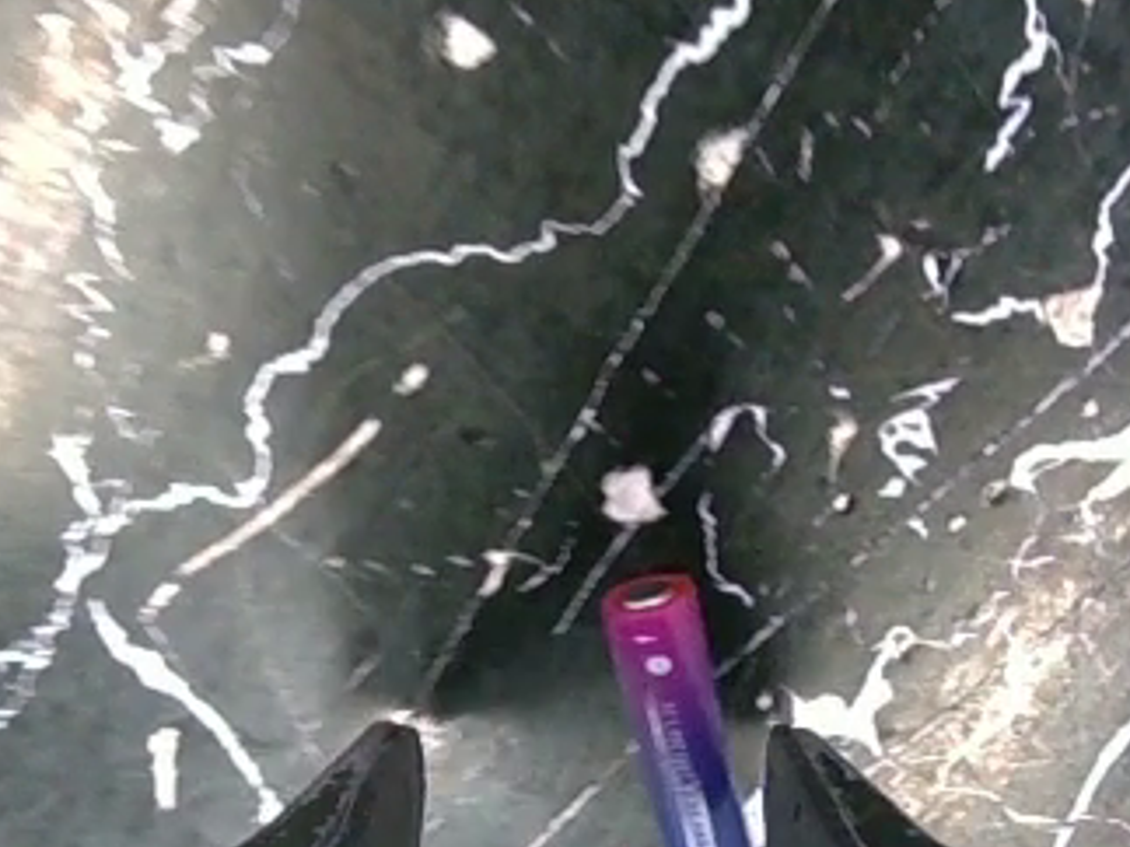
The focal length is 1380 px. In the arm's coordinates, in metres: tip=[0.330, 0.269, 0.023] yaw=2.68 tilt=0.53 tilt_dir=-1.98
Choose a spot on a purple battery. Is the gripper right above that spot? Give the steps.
Purple battery: at (652, 614)
Going straight down, the gripper lands at: (603, 722)
Error right in the picture: about 0.006 m
Error up in the picture: about 0.017 m
Picture right, in the arm's axes = (cos(yaw), sin(yaw)) = (cos(2.68), sin(2.68)) = (-0.895, 0.445)
Picture up, in the arm's axes = (-sin(yaw), cos(yaw)) = (-0.445, -0.895)
Move = error right * picture right + error up * picture up = 0.006 * (-0.895, 0.445) + 0.017 * (-0.445, -0.895) = (-0.013, -0.013) m
Goal = tip + move = (0.330, 0.269) + (-0.013, -0.013) = (0.317, 0.256) m
Distance to move = sqrt((-0.013)^2 + (-0.013)^2) = 0.018 m
Lined up (within 0.02 m)? 0.018 < 0.02, so yes
